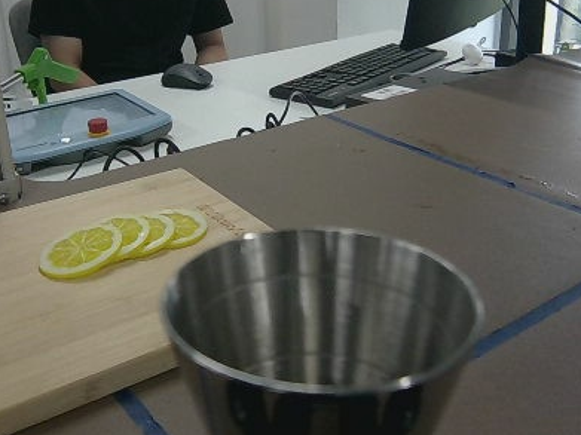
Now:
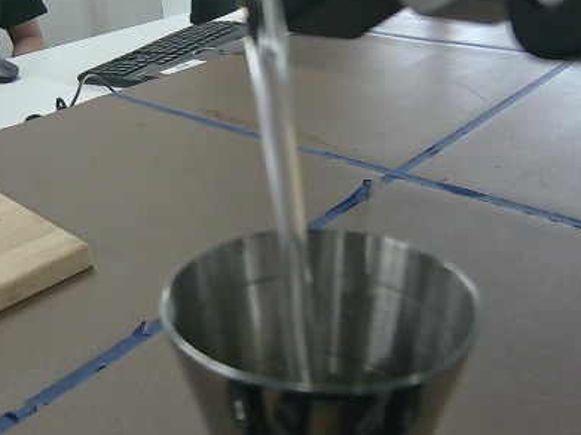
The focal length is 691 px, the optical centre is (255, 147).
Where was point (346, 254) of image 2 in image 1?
moved
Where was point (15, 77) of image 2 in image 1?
[208, 85]
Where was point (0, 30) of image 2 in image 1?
[188, 37]
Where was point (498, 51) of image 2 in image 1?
out of view
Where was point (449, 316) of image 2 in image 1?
on the gripper
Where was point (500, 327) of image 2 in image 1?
out of view
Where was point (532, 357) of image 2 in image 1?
out of view
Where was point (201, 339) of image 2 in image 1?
on the gripper
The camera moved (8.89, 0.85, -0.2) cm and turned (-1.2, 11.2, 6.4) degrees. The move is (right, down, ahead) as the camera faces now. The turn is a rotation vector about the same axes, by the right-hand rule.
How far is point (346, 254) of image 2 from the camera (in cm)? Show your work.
Match in image 1: it moved, so can't triangulate
Depth ≈ 15.6 cm
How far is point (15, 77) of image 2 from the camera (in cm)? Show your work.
Match in image 1: (208, 85)
Lens distortion: small
Without the rotation = (208, 85) rotated by (1.2, -11.2, -6.4) degrees = (61, 82)
Shift in x = 61 - 15 = 46 px
Pixels from centre = 61 - 255 = -194 px
Depth = (focal length × move right - pixels from centre × move ahead) / shift = (691 × 8.89 - (-194) × (-0.2)) / 46 = (6142.99 - 38.8) / 46 = 6104.19 / 46 = 132.7 cm
